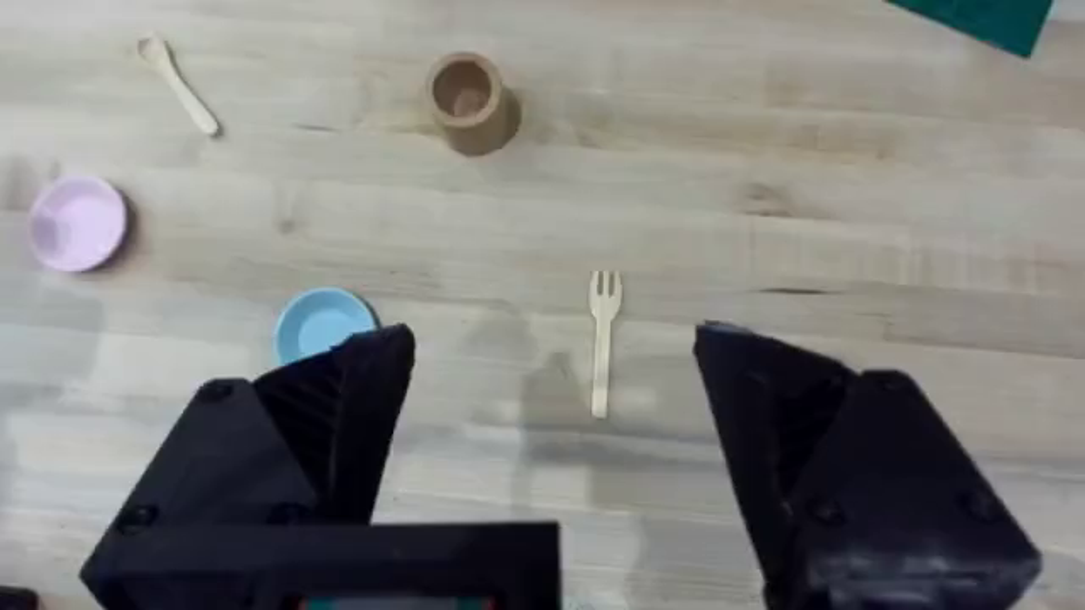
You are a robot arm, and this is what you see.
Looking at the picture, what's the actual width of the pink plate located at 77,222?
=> approx. 83 mm
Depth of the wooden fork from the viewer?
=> approx. 478 mm
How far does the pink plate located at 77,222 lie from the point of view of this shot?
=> approx. 501 mm
